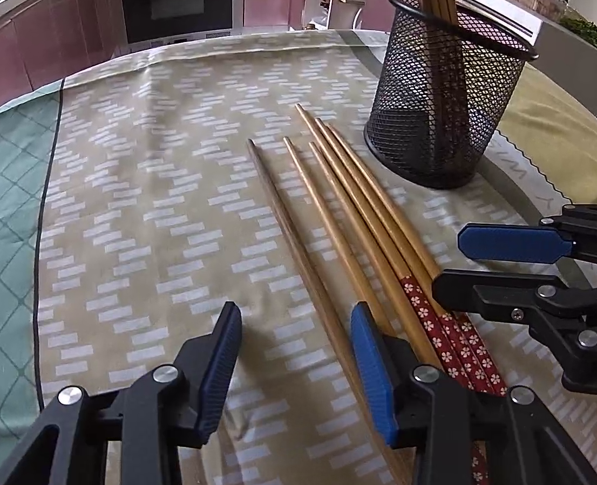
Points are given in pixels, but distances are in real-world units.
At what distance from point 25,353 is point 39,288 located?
0.109ft

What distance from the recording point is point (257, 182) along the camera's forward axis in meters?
0.17

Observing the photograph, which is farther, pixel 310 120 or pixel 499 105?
pixel 310 120

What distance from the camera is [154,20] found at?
1.69 m

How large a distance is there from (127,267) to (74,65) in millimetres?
1503

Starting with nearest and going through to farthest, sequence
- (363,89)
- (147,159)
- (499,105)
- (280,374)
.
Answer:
(280,374) < (499,105) < (147,159) < (363,89)

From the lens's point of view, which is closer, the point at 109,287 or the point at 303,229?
the point at 109,287

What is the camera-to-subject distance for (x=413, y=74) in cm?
14.7

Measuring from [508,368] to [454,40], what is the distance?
150mm

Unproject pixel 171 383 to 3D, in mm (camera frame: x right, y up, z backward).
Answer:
(-31, -35, -73)

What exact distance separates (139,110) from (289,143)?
11.0 centimetres

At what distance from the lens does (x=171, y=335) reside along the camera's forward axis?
0.12 m

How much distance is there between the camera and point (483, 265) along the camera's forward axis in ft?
0.51

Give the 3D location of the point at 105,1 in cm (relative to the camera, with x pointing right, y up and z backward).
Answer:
(-119.4, 146.7, -138.4)

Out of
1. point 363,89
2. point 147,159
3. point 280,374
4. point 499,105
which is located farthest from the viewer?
point 363,89

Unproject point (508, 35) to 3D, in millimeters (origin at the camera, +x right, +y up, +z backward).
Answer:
(130, 126, -145)

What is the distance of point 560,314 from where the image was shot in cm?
8.1

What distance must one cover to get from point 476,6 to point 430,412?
36.99 inches

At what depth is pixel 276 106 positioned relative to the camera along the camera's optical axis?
22.0cm

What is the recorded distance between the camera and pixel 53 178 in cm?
16.2

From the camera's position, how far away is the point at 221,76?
23.9 cm

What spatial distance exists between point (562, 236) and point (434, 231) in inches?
2.75

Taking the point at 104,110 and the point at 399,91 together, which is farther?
the point at 104,110
